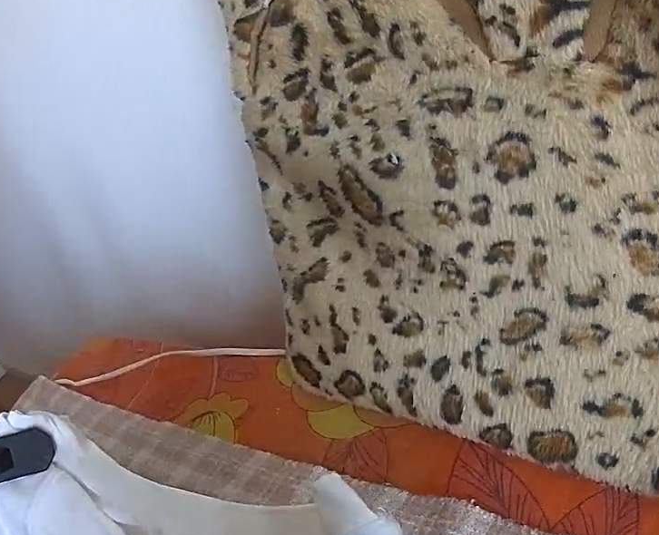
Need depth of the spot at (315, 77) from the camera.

0.284 m

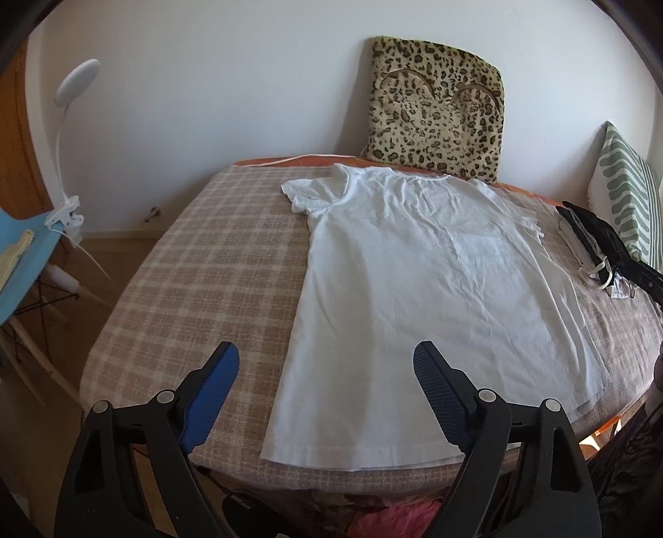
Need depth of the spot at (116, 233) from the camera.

0.842 m

